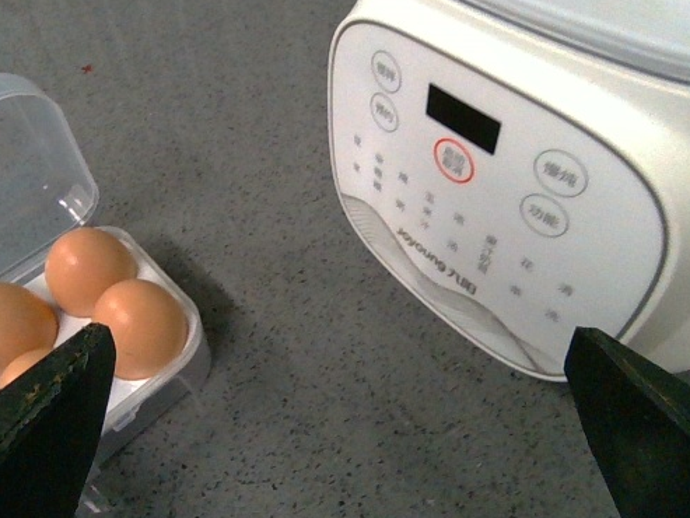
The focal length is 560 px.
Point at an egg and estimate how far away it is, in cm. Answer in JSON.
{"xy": [86, 262], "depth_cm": 26.1}
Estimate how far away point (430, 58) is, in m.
0.177
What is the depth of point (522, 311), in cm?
20.6
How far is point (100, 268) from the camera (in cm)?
26.3
